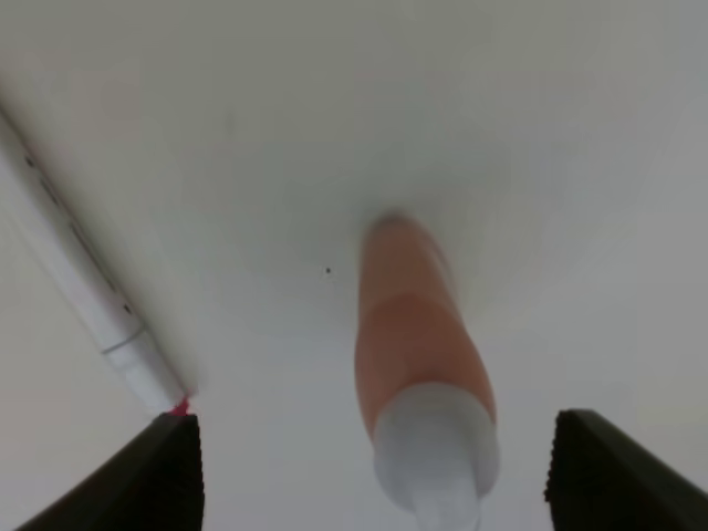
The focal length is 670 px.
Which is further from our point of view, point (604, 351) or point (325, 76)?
point (604, 351)

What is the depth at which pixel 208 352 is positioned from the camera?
0.25 metres

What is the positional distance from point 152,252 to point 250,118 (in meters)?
0.06

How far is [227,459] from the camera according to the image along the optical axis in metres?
0.26

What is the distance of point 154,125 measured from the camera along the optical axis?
0.22 meters

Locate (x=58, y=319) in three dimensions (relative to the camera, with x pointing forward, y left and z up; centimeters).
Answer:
(23.9, 10.4, -2.0)

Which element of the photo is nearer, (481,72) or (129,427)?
(481,72)

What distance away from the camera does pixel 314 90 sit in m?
0.22

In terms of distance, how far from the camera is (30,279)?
23.5 centimetres

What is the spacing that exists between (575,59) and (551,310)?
86 millimetres

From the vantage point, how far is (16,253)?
0.763 ft

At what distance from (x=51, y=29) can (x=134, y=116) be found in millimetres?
35

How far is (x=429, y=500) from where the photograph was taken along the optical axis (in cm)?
13.7

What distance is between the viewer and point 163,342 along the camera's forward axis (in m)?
0.24

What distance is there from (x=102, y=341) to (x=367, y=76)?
0.13m

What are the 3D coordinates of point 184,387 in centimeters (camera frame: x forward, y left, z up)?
(25.0, 6.3, -4.7)

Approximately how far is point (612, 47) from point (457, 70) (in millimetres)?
49

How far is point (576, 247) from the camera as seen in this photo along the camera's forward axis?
0.23 m

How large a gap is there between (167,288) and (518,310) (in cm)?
12.5

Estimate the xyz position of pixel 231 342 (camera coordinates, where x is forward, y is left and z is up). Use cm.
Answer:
(24.5, 4.4, -2.9)
